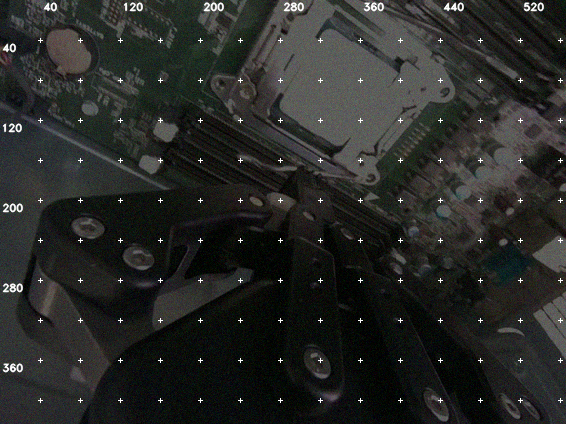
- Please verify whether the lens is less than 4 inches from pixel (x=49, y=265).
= yes
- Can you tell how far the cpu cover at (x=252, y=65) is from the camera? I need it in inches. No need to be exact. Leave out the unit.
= 6
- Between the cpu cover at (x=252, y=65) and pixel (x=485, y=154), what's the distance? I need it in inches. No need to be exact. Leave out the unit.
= 5
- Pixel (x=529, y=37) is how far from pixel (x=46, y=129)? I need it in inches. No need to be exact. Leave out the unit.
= 9
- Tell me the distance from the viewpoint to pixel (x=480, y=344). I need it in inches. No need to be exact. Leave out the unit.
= 4
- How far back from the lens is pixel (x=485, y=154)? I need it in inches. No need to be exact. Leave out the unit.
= 7
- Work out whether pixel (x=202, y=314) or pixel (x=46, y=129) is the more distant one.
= pixel (x=46, y=129)
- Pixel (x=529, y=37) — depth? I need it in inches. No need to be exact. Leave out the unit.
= 6
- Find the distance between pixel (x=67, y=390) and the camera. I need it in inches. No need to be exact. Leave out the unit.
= 4
